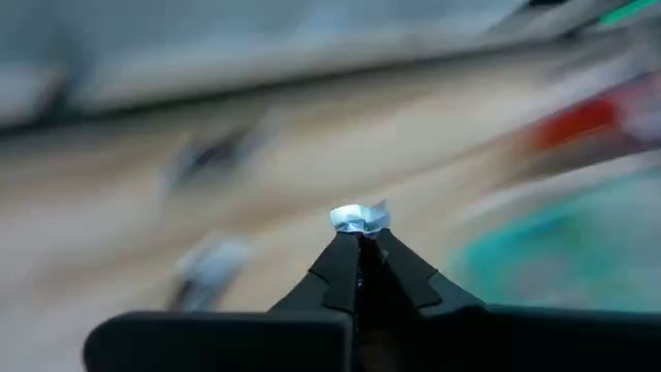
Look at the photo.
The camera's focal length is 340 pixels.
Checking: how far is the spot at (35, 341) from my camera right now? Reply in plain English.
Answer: Somewhere near 18.3 cm.
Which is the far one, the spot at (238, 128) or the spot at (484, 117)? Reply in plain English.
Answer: I'd go with the spot at (484, 117).
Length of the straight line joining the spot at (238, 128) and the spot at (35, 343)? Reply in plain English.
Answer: Estimated: 17.2 cm.
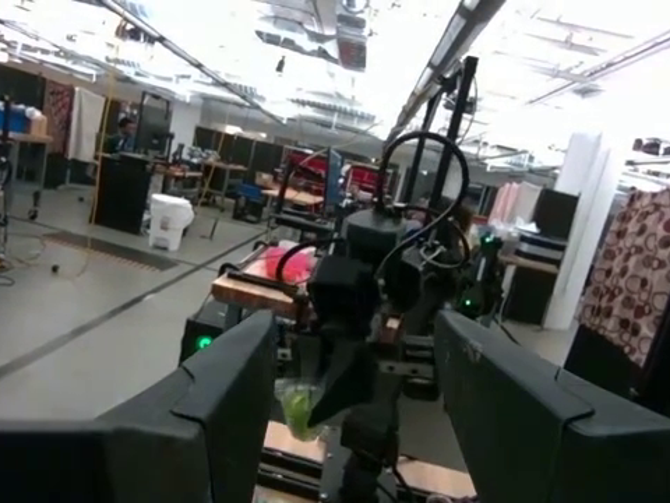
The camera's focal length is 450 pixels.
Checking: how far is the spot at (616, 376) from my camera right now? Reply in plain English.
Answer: Somewhere near 306.1 cm.
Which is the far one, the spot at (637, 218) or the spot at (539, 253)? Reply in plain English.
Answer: I'd go with the spot at (539, 253).
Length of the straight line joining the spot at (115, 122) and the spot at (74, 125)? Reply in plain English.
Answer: Estimated: 49.7 cm.
